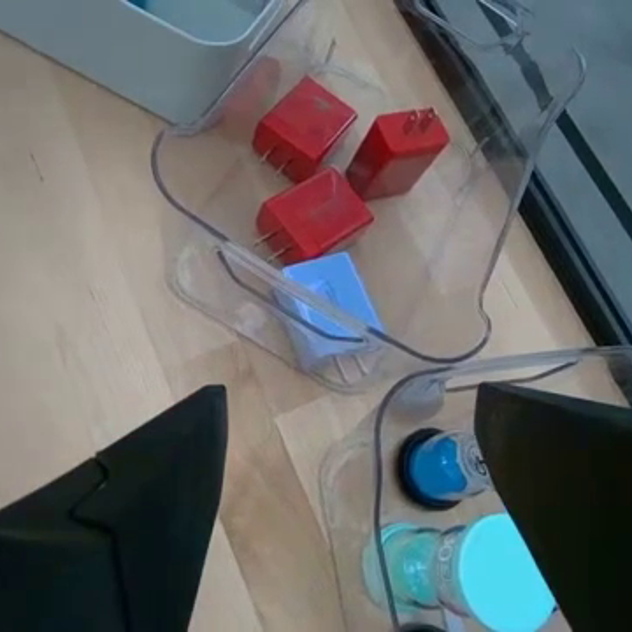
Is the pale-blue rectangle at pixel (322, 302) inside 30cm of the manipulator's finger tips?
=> yes
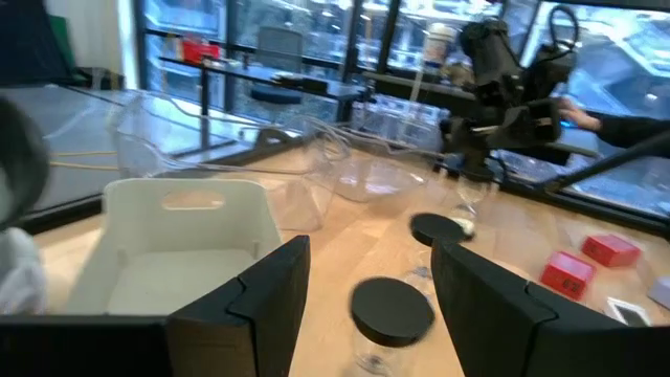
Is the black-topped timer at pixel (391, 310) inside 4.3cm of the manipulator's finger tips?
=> no
